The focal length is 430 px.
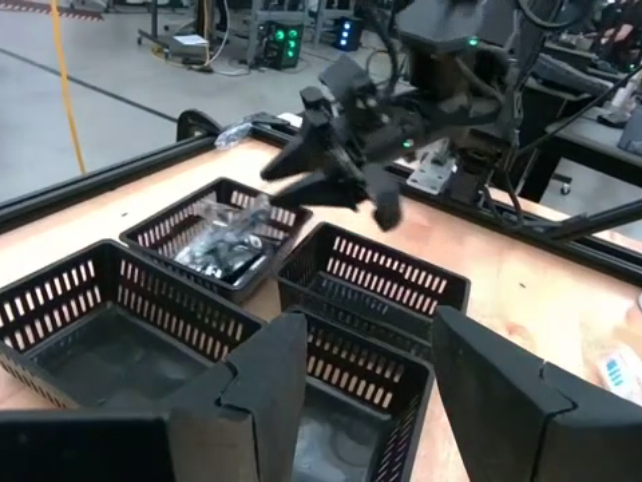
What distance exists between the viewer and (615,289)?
1.835ft

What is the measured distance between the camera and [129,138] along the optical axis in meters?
2.578

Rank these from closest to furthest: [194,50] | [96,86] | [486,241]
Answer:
[486,241] < [96,86] < [194,50]

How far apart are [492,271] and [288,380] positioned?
1.658 feet

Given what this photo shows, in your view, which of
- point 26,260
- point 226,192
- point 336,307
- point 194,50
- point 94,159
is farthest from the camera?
point 194,50

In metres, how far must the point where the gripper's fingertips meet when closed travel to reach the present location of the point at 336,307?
0.233

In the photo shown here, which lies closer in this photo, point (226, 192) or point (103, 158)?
point (226, 192)

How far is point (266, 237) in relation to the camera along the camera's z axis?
0.454 m

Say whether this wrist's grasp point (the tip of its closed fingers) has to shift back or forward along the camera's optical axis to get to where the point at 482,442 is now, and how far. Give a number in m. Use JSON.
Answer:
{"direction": "back", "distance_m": 0.032}

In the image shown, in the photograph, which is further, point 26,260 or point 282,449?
point 26,260

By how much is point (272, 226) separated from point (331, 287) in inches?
3.63

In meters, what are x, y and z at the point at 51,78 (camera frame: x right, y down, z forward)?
(-1.942, -1.171, 3.131)

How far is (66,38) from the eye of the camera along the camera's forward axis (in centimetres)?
403.2

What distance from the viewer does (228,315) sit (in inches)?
12.11

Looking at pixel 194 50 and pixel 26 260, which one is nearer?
pixel 26 260

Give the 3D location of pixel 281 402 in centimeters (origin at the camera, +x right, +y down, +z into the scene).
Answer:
(-0.7, 2.7, 7.3)

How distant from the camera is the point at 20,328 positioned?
0.292 metres

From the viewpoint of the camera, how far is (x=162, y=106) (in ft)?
10.172

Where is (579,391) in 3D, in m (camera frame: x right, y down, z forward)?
(0.039, 0.022, 0.063)

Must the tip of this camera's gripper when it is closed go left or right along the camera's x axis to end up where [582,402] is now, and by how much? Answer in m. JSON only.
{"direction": "right", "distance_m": 0.025}

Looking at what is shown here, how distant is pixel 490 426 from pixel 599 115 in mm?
1383

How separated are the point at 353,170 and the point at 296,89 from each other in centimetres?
409.2

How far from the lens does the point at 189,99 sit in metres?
3.321

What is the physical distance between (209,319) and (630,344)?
448 mm

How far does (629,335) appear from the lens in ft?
1.566

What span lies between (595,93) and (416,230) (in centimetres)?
71.4

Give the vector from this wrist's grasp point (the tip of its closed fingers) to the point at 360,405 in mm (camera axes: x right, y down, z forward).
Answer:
(18, 102, 211)
